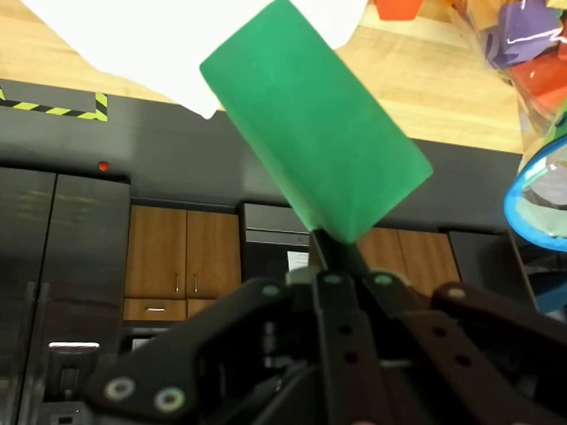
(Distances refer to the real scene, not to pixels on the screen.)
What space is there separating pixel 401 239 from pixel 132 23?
280.9cm

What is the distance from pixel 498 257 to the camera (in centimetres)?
332.2

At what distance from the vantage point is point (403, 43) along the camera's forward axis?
1.687 feet

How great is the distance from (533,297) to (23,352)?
3.375 m

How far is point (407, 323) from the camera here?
0.101m

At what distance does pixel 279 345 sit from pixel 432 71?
1.725 ft

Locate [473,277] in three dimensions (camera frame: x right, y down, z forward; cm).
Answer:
(132.8, 45.4, 312.2)

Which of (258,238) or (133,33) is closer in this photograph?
(133,33)

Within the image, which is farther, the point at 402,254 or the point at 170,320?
the point at 402,254

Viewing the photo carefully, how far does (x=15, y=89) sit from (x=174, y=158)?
78.5 centimetres

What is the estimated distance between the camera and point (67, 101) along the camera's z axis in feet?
5.897

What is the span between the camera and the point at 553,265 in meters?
3.689

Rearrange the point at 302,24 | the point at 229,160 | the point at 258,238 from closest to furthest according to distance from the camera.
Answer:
the point at 302,24, the point at 229,160, the point at 258,238

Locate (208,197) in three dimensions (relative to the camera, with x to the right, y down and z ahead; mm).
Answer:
(-465, -93, 2664)

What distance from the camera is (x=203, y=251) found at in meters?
2.567

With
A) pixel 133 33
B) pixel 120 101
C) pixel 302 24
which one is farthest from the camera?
pixel 120 101

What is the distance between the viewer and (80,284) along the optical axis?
6.671 ft

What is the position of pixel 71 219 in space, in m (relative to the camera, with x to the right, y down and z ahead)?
(-1.083, 0.035, 2.149)

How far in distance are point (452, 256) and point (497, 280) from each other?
15.04 inches

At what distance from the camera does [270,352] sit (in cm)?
12.1

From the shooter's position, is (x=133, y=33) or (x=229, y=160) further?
(x=229, y=160)

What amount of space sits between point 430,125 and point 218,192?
2.048 m

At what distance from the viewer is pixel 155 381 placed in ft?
0.274
